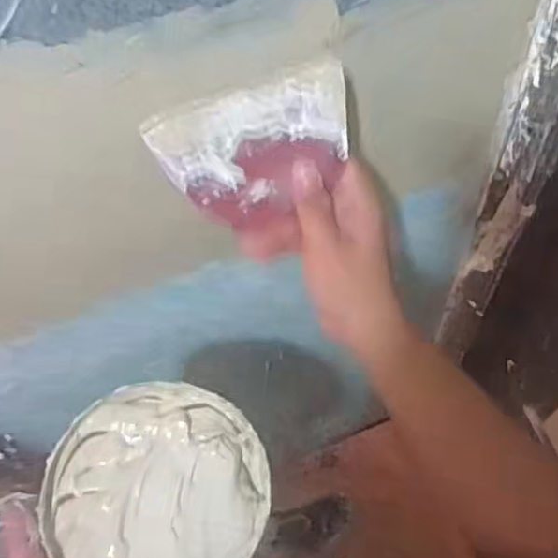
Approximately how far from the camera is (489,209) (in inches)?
26.78

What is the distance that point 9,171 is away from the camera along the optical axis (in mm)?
561

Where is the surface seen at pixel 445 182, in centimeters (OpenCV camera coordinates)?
(15.7, -9.2, 60.0)

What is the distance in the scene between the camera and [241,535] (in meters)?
0.468

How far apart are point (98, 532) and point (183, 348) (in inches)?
10.83

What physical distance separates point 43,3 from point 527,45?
0.326 meters

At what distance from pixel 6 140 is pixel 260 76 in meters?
0.270

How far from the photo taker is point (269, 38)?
36.9cm

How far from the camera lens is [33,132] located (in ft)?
1.836

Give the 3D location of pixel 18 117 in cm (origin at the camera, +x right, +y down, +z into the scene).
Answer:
(-21.3, -13.4, 54.5)

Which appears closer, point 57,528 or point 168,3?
point 168,3

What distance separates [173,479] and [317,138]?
0.848 ft

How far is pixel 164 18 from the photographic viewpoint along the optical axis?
0.342 metres

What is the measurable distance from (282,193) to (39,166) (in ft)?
0.845

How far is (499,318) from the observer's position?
3.235 ft

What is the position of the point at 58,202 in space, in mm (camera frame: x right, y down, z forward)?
(-198, -70, 600)

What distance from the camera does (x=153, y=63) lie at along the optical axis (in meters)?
0.361

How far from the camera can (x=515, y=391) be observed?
1.028 metres
